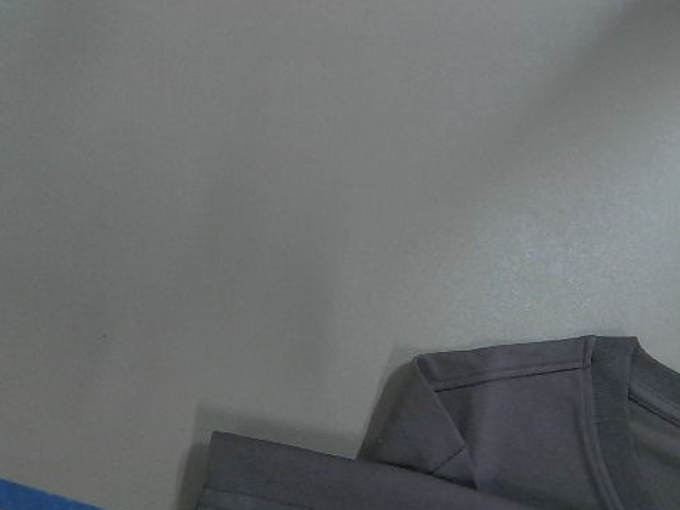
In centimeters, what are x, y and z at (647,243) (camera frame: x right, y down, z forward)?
(15.1, -0.6, 32.8)

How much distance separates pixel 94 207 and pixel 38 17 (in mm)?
97

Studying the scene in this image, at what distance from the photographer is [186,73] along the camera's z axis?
30.9cm

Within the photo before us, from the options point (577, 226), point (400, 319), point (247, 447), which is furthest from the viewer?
point (577, 226)

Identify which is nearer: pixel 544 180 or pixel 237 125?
pixel 237 125

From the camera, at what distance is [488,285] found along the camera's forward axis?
30.4 cm

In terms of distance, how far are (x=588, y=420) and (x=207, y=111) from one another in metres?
0.218

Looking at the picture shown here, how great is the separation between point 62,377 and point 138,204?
0.253 ft

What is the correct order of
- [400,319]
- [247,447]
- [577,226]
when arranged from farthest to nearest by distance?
[577,226] > [400,319] > [247,447]

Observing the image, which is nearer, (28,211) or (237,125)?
(28,211)

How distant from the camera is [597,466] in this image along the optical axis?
285 mm

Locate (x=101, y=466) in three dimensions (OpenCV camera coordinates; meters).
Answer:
(-0.090, 0.079, 0.249)

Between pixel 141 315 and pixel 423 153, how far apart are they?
5.86 inches

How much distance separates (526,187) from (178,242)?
16.6 cm

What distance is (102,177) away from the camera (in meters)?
0.286

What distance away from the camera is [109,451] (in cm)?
25.2

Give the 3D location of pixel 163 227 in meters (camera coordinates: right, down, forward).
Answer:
(-0.075, -0.012, 0.283)

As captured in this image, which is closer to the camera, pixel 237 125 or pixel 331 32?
pixel 237 125

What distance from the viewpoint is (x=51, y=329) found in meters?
0.262

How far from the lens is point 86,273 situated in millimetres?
271

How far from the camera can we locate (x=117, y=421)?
0.255m

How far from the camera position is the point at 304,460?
0.261 m
